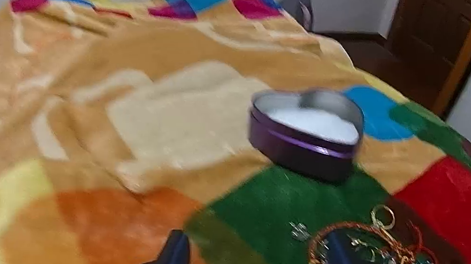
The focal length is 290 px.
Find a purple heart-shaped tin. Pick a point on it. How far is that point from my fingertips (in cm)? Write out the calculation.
Where the fingertips would meet: at (258, 238), depth ≈ 13.1 cm
Purple heart-shaped tin: at (306, 137), depth ≈ 21.0 cm
Ahead = object depth − fingertip depth = 21.0 − 13.1 = 7.9 cm
Right of the fingertips ≈ 3.5 cm
Down from the fingertips ≈ -5.3 cm
Distance = √(ahead² + right² + down²) = √(7.9² + 3.5² + (-5.3)²) = 10.1 cm
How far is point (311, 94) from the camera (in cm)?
27.1
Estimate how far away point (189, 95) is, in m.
0.296
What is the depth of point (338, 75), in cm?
35.1
